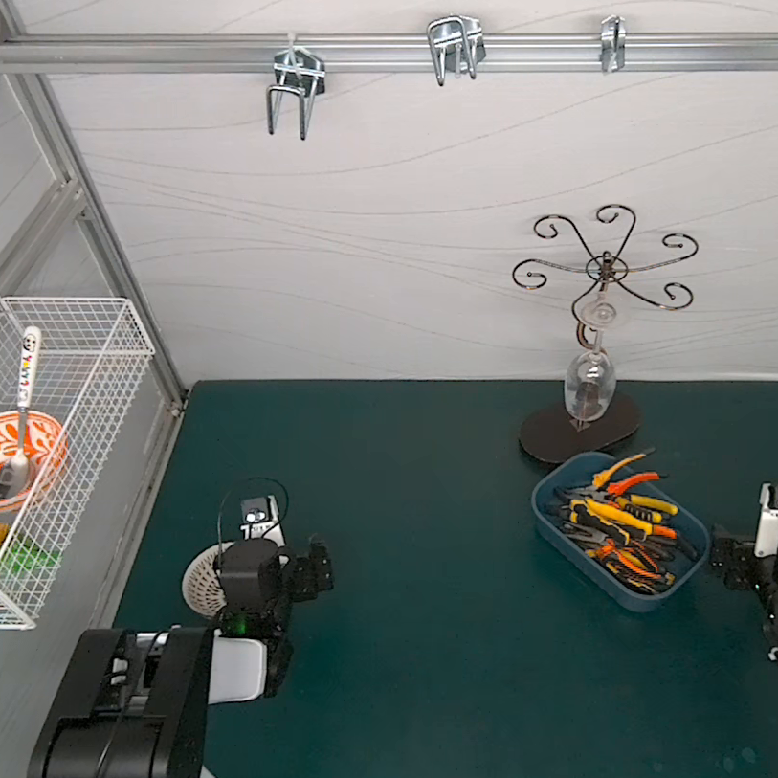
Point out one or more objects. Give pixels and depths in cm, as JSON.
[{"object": "black metal glass stand", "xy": [549, 439], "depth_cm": 115.2}, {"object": "white handled utensil", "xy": [22, 464], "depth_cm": 68.4}, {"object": "clear wine glass", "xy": [589, 383], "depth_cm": 100.9}]
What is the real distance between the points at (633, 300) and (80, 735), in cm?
74.6
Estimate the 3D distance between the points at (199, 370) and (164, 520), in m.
0.308
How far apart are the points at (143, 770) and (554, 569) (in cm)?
65.9
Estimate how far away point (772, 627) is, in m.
0.768
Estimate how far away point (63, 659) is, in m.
0.938
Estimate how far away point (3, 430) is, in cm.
69.8
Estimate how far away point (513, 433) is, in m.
1.154
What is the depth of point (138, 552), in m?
1.028
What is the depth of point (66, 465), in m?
0.662
